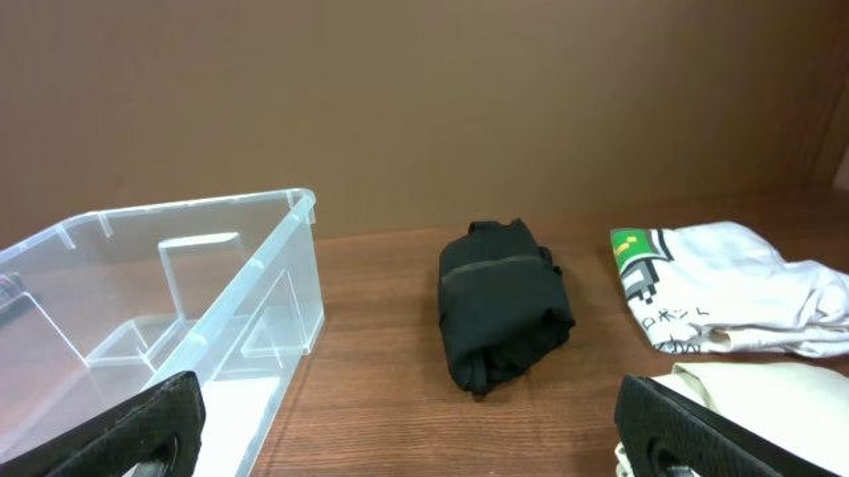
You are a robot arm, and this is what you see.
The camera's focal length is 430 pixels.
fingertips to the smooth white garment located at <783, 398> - 7.5 inches right, then 3.9 inches down, then 3.9 inches forward
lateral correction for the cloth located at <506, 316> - right
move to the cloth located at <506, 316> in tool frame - 2.5 inches right, then 4.5 inches down, then 7.7 inches forward
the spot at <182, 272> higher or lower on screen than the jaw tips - higher
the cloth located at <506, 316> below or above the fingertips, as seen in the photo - above
